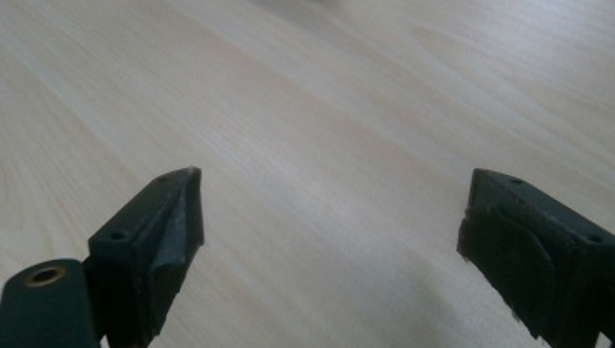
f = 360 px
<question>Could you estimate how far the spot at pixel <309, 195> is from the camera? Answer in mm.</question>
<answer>Looks like 147 millimetres.</answer>
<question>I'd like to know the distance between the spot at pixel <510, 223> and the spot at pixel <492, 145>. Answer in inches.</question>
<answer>3.3 inches or so.</answer>
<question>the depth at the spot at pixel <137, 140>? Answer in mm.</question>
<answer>Approximately 164 millimetres.</answer>
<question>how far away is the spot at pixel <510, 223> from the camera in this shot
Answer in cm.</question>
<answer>Somewhere near 7.9 centimetres.</answer>
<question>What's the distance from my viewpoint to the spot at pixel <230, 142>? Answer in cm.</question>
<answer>Somewhere near 16.1 centimetres.</answer>
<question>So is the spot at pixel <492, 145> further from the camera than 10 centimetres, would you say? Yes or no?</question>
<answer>yes</answer>
